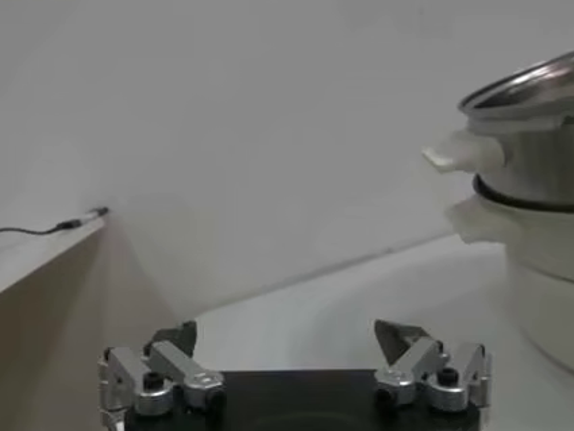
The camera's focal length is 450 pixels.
Taking depth into account, what's the distance between the surface at x=199, y=315 and the surface at x=4, y=243? The estimated distance from the surface at x=4, y=243 to the surface at x=199, y=315 is 35.2 centimetres.
how far apart the surface at x=46, y=346 and the surface at x=405, y=277 The surface at x=405, y=277 lies at a distance from the surface at x=46, y=346 of about 64.7 centimetres.
I want to know how far the surface at x=46, y=346 is from the camera. In this image, the depth of the surface at x=46, y=346 is roughly 78.5 centimetres.
How far is the surface at x=199, y=315 from where the picture was taken? Relative to the camera, the surface at x=199, y=315 sits at a depth of 75.9 centimetres.
Estimate the true distance between the surface at x=223, y=46 and the surface at x=292, y=256. Measured point to point, the surface at x=223, y=46 and the surface at x=292, y=256 are 33.8 centimetres apart.
The surface at x=481, y=270 closer than the surface at x=223, y=46? Return a boolean. true
Is the surface at x=292, y=256 more distant from the camera than 40 centimetres? Return a boolean. true
